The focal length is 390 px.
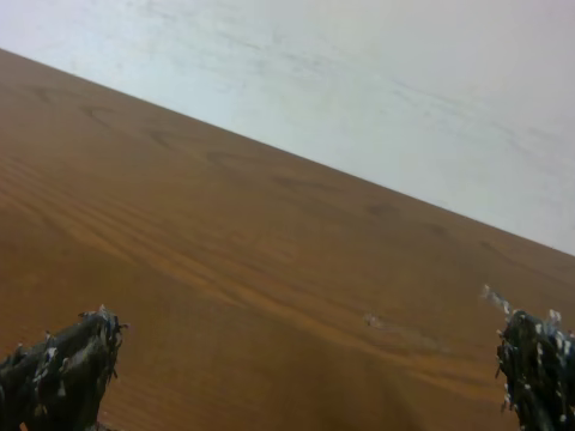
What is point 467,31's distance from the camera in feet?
1.61

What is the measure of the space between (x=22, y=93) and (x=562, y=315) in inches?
30.39

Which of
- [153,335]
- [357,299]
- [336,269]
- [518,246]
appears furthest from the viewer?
[518,246]

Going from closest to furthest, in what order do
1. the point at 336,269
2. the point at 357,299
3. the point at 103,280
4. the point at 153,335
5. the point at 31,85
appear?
1. the point at 153,335
2. the point at 103,280
3. the point at 357,299
4. the point at 336,269
5. the point at 31,85

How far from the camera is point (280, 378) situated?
28.3 cm

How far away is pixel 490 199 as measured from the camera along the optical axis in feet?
1.90

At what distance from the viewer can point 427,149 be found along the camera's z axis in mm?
572

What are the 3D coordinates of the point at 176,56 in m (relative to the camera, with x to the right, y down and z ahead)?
(-0.174, -0.250, 0.615)

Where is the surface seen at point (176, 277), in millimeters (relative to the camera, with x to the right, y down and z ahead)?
(-97, 54, 343)

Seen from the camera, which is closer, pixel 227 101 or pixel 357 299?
pixel 357 299

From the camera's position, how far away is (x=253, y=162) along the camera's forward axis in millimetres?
570

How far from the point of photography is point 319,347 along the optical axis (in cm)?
31.6

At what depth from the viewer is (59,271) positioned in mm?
317

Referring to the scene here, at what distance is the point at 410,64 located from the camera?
52.8 cm

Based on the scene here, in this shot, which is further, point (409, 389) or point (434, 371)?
point (434, 371)

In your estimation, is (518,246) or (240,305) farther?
(518,246)

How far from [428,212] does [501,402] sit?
31.2cm

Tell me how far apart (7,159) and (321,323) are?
377mm

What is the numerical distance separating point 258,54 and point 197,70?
10.6 cm

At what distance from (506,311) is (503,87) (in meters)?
0.30

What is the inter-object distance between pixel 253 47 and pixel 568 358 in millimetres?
586

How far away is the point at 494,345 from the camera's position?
368 mm

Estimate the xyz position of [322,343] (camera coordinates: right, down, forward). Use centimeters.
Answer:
(2.9, 10.5, 32.0)
